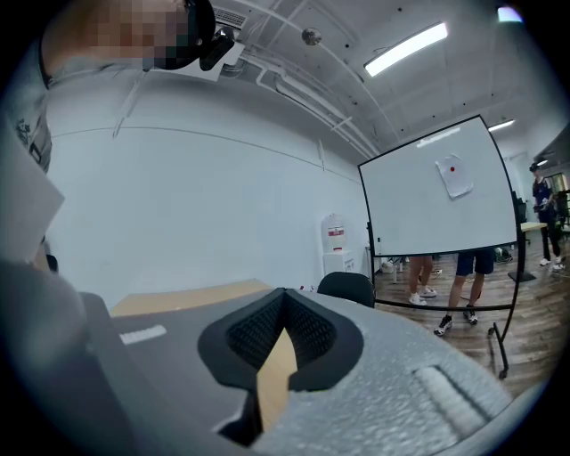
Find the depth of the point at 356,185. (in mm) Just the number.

2479

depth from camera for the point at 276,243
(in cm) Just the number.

128.7

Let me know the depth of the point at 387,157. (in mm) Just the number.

890

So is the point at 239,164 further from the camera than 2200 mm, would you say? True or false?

false

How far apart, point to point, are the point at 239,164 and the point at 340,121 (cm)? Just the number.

162.4

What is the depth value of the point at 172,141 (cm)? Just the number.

84.0

